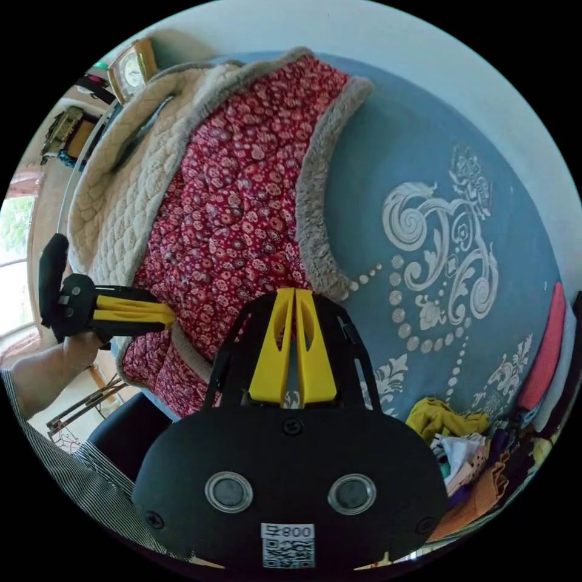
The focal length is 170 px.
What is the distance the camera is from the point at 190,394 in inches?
7.65

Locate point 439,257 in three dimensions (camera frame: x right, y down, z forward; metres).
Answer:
(0.179, -0.046, 0.160)

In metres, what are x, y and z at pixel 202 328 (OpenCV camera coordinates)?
(-0.111, 0.040, 0.186)

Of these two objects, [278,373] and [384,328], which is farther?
[384,328]

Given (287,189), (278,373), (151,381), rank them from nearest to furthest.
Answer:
(278,373) → (287,189) → (151,381)

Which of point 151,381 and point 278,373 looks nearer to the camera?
point 278,373

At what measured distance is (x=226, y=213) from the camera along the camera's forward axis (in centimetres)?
15.9

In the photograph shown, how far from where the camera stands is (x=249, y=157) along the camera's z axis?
5.37 inches

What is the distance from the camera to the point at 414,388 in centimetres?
19.8

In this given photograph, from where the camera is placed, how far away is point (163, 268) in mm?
192

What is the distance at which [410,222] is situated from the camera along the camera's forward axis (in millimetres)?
159

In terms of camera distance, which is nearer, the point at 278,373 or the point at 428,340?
the point at 278,373

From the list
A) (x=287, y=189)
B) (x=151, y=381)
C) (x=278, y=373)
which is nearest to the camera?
(x=278, y=373)

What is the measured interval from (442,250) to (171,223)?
1.144 feet

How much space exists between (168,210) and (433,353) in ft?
1.373

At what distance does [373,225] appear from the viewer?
6.60 inches

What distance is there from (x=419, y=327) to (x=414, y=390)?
11.1cm

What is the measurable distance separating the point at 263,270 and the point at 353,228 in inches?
4.24

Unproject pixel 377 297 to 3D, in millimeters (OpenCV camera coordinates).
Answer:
(97, 2, 182)

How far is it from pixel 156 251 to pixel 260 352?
23.2cm

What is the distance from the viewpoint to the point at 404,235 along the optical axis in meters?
0.163

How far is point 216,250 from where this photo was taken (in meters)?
0.170

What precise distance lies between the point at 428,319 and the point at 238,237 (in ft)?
0.819
